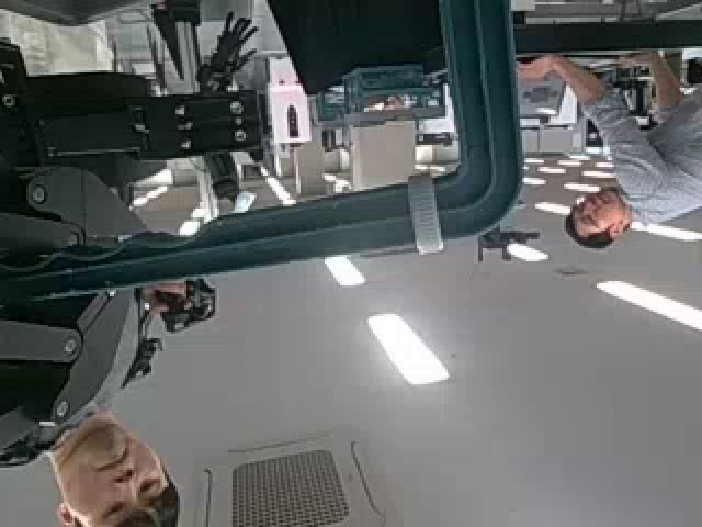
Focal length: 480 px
Operator: Pick the farther one: pixel (x=172, y=431) or pixel (x=514, y=492).
Robot: Pixel (x=172, y=431)
Operator: I want the depth gap: how far behind pixel (x=674, y=121) is pixel (x=540, y=479)? Answer in centimetres. A rough figure will do. Spell it out.
Robot: Sixty-four centimetres
Operator: nearer the camera? pixel (x=549, y=47) or pixel (x=220, y=402)
Robot: Pixel (x=549, y=47)
Operator: the depth at pixel (x=330, y=497)? Answer in centimetres. A rough figure will do. Spell it out.
Robot: Two hundred twenty-five centimetres
